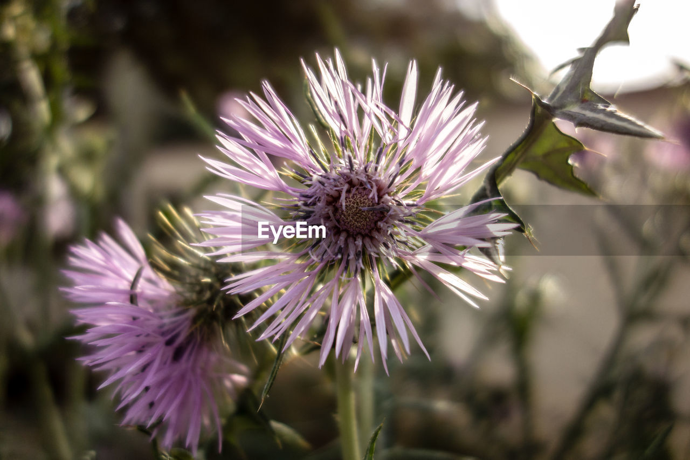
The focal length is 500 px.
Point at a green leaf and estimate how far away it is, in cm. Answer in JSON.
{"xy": [547, 152], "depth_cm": 7.4}
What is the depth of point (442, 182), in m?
0.075
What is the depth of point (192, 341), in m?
0.088
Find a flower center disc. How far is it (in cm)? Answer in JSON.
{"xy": [357, 213], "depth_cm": 8.1}
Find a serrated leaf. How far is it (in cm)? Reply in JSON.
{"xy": [605, 120], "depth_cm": 6.4}
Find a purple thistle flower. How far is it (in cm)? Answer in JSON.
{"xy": [352, 205], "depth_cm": 8.2}
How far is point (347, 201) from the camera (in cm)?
8.2
